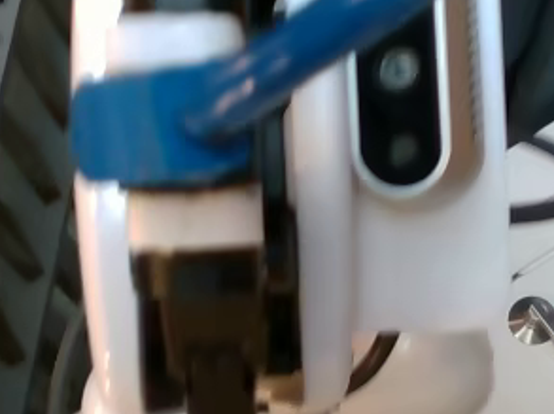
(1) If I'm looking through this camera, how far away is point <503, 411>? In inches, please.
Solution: 63.4 in
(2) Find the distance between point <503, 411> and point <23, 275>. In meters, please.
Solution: 1.708 m
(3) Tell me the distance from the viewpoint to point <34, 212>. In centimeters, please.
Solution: 304.7 cm
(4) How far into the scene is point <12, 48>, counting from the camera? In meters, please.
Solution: 2.917 m
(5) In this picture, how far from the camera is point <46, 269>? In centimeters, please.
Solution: 310.1 cm
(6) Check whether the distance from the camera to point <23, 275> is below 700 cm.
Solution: Yep
